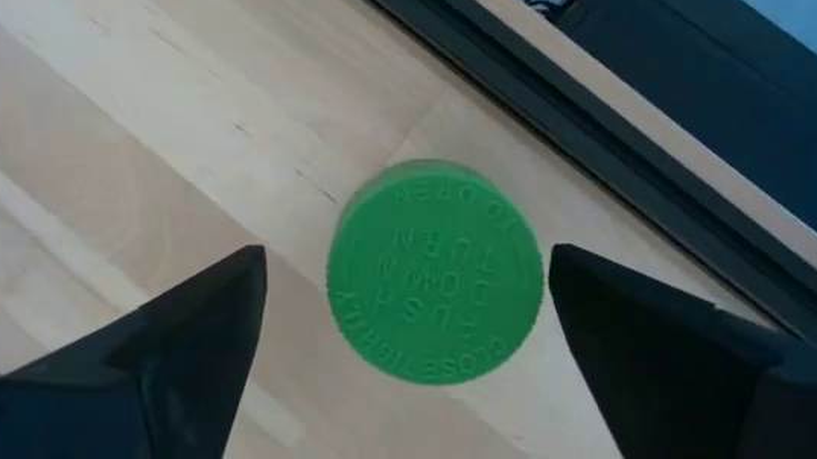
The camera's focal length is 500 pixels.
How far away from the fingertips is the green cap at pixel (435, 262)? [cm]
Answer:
1.2 cm
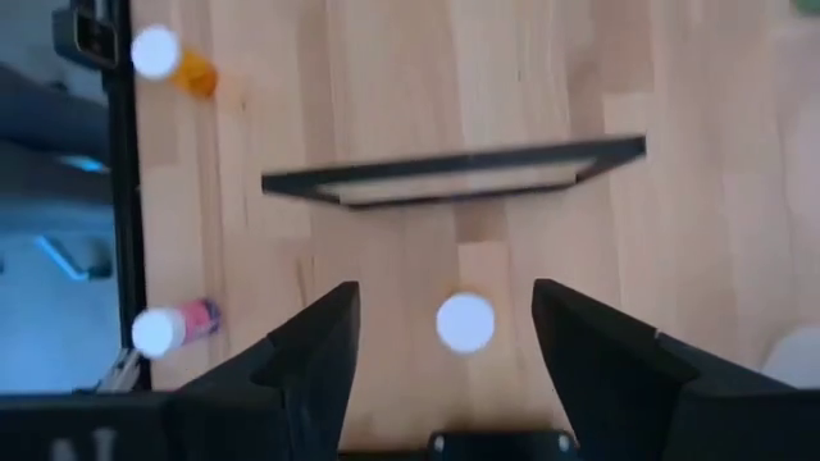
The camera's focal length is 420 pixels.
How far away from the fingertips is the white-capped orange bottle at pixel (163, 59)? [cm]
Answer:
38.9 cm
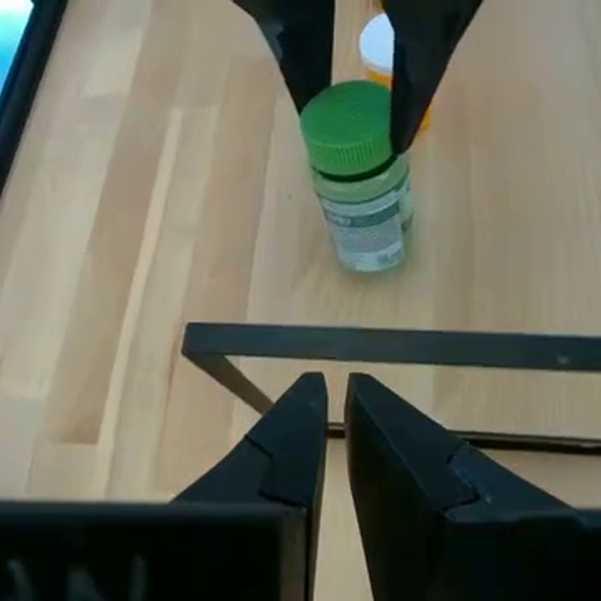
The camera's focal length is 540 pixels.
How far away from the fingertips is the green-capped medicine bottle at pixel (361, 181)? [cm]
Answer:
15.7 cm
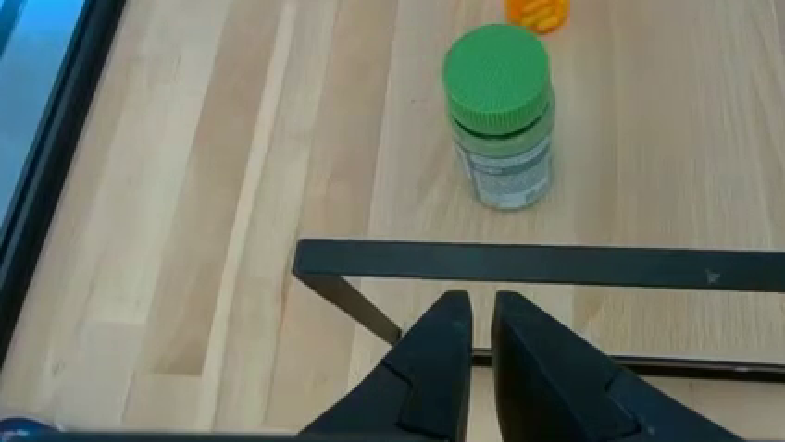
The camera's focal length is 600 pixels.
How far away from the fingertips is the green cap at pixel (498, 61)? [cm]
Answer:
15.8 cm
